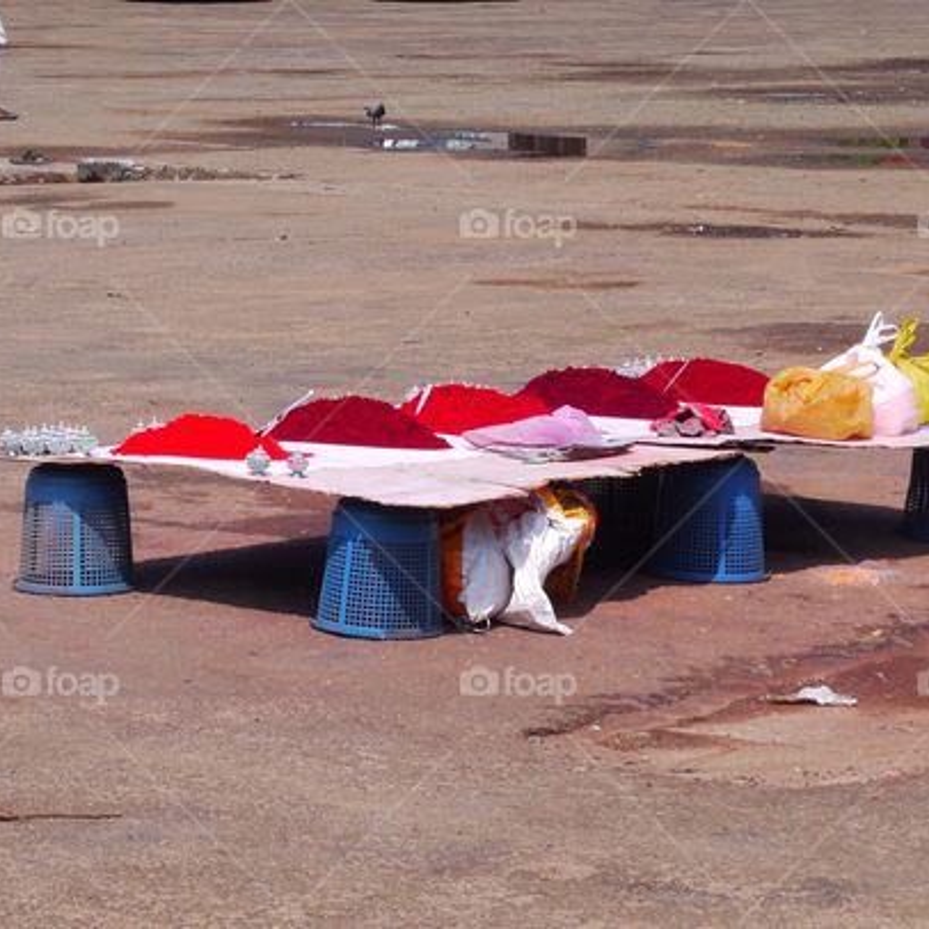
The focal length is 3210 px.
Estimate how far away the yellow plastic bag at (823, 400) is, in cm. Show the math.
Opposite edges: (763, 399), (872, 408)
Physical size: about 32.5 cm
Size in the image = sqrt((872 - 763)^2 + (408 - 399)^2) = 109 px
Distance from the camera = focal length * physical size / size in the image = 3210 * 32.5 / 109 = 957.1 cm
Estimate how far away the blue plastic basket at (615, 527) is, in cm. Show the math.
Opposite edges: (614, 478), (614, 569)
Physical size: about 27.7 cm
Size in the image = 569 - 478 = 91 px
Distance from the camera = focal length * physical size / size in the image = 3210 * 27.7 / 91 = 977.1 cm
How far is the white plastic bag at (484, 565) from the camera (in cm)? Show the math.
Opposite edges: (490, 506), (483, 623)
Physical size: about 31.3 cm
Size in the image = sqrt((490 - 483)^2 + (623 - 506)^2) = 117 px
Distance from the camera = focal length * physical size / size in the image = 3210 * 31.3 / 117 = 858.7 cm
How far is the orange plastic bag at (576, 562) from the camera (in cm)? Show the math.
Opposite edges: (563, 485), (567, 606)
Physical size: about 33.2 cm
Size in the image = sqrt((567 - 563)^2 + (606 - 485)^2) = 121 px
Distance from the camera = focal length * physical size / size in the image = 3210 * 33.2 / 121 = 880.8 cm
